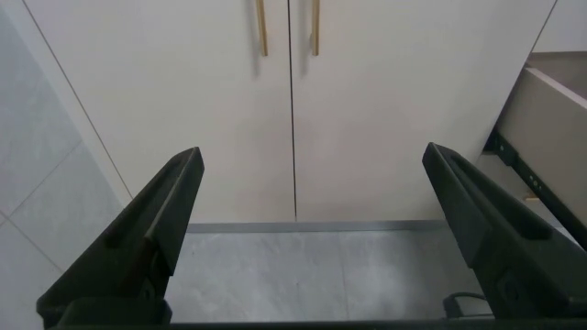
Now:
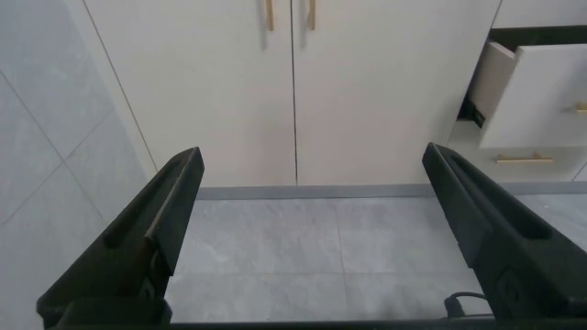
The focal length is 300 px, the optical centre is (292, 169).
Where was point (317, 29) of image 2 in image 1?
[321, 54]
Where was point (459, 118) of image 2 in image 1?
[485, 151]
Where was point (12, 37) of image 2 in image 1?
out of view
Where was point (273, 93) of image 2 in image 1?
[269, 125]
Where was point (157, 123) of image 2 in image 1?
[133, 157]
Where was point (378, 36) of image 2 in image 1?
[394, 60]
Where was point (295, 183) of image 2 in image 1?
[294, 220]
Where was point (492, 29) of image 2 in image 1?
[532, 54]
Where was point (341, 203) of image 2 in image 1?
[346, 237]
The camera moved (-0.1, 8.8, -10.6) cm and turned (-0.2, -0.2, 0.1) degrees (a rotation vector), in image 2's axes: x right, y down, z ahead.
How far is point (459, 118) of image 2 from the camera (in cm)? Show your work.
Match in image 1: (485, 151)
Lens distortion: small
Corrected for the turn = (485, 151) rotated by (0.2, 0.2, -0.1) degrees = (486, 150)
Shift in y = 150 - 118 = 32 px
Pixels from centre = 150 - 169 = -19 px
Depth = (focal length * move down - pixels from centre * move ahead) / shift = (300 * 8.8 - (-19) * (-10.6)) / 32 = (2640 - 201.4) / 32 = 2438.6 / 32 = 76.2 cm
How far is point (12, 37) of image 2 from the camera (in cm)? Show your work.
Match in image 1: out of view, so can't triangulate
Depth by eye: about 46.0 cm
